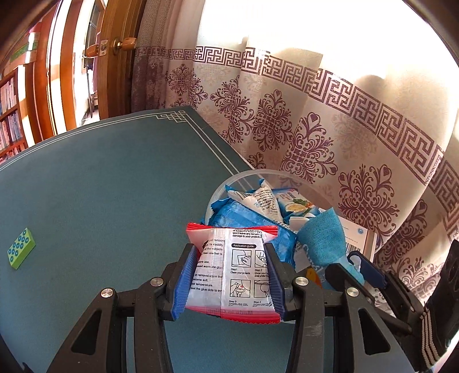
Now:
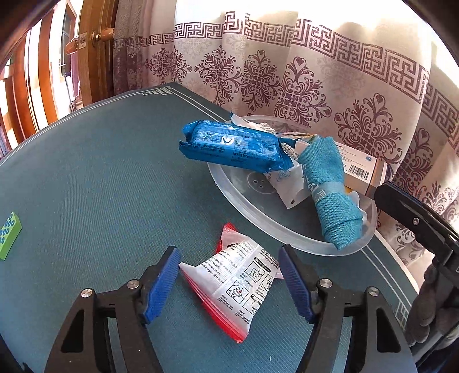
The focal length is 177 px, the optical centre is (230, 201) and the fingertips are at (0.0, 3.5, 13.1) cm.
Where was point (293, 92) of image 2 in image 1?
[302, 149]
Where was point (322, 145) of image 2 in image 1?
[323, 222]
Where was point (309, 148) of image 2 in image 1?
[309, 226]
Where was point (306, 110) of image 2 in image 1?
[312, 166]
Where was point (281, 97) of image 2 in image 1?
[290, 151]
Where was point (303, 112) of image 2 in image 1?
[309, 168]
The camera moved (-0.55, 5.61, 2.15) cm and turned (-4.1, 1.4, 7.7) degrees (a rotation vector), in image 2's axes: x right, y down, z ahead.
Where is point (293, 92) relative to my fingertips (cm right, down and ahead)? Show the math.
In image 1: (302, 149)
Lens distortion: too large to triangulate
Estimated depth ~ 22.5 cm
Right of the camera ~ 9.9 cm
Down from the camera ~ -17.0 cm
From the fingertips = (right, down, depth) - fingertips = (9.9, -17.0, 22.5) - (0.0, 3.5, 13.1) = (9.9, -20.5, 9.4) cm
Between the fingers? no
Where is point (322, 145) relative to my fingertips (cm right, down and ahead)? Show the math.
In image 1: (323, 222)
Lens distortion: too large to triangulate
Estimated depth ~ 15.0 cm
Right of the camera ~ 8.9 cm
Down from the camera ~ -5.5 cm
From the fingertips = (right, down, depth) - fingertips = (8.9, -5.5, 15.0) - (0.0, 3.5, 13.1) = (8.9, -9.0, 1.9) cm
Between the fingers? no
